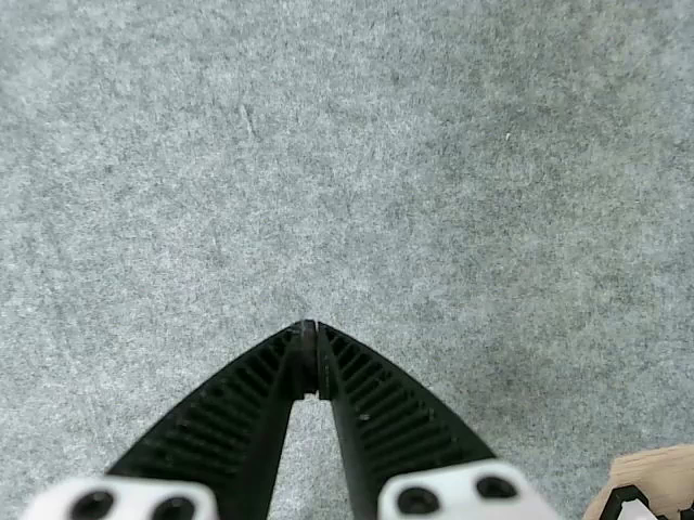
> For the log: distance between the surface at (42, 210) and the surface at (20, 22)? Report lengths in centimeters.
10 cm.
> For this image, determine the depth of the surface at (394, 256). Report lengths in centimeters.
27 cm.
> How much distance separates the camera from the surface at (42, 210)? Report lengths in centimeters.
26 cm.
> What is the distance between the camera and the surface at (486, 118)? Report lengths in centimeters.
26 cm.
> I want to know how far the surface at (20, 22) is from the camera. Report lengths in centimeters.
25 cm.
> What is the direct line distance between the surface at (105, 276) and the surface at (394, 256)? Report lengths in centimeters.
16 cm.
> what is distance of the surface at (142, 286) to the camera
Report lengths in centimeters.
27 cm.
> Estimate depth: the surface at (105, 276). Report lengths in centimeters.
27 cm.
